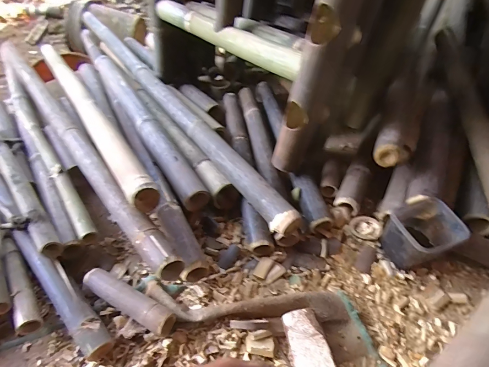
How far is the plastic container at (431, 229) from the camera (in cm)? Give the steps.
Edges: (384, 254), (459, 217)
Actual span: about 18.3 cm
Span in pixels = sqrt((459 - 384)^2 + (254 - 217)^2) = 84 px
Focal length: about 310 px
Depth = focal length * actual span / span in pixels = 310 * 18.3 / 84 = 67.5 cm
